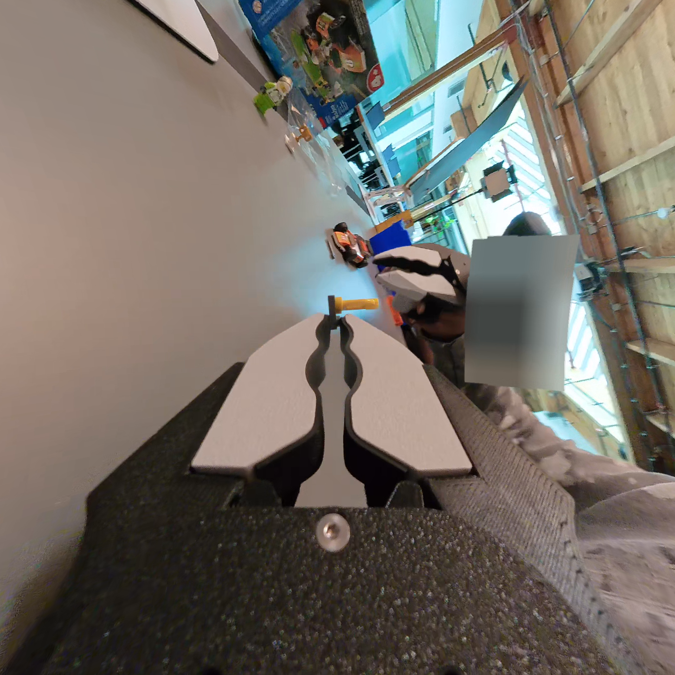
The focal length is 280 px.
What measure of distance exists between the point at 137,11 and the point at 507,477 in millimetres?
304

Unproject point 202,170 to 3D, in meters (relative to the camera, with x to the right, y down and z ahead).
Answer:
(-0.086, -0.107, 0.181)

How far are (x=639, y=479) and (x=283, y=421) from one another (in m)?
0.486

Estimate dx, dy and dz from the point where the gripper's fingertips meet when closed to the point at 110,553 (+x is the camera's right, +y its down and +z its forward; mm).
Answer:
(-38, 47, -95)

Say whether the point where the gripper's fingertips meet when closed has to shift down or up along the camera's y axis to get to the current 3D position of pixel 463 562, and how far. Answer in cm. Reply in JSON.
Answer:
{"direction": "down", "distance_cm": 4.6}

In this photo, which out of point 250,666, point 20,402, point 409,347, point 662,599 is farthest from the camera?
point 409,347

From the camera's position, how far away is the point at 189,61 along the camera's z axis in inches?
8.33

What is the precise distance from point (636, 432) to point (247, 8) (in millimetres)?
6710

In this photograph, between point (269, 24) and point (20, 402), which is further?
point (269, 24)

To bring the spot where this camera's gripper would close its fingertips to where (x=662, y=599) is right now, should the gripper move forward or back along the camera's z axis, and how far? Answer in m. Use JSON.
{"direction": "forward", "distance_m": 0.076}

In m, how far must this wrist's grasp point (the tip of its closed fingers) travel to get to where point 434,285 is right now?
0.206

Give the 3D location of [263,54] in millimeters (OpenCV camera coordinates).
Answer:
(-105, -405, 405)

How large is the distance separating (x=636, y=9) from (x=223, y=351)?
467.9 centimetres

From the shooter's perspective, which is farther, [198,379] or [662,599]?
[662,599]

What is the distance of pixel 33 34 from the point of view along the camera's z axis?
0.362ft

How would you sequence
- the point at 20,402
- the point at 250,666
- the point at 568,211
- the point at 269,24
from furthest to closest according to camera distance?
the point at 568,211, the point at 269,24, the point at 20,402, the point at 250,666

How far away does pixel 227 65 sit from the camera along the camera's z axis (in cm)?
27.6

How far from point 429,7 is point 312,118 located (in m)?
6.632

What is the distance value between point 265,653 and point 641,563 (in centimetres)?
38.3

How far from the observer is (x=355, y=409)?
7.8 cm

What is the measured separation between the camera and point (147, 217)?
0.130 meters

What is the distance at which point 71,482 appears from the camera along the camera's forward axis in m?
0.078

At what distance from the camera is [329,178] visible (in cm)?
49.9

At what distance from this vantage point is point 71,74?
120 millimetres

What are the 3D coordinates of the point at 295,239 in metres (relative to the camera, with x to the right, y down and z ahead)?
(-0.042, -0.098, 0.285)

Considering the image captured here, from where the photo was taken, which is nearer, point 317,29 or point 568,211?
point 317,29

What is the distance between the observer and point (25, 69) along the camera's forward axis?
10.3 centimetres
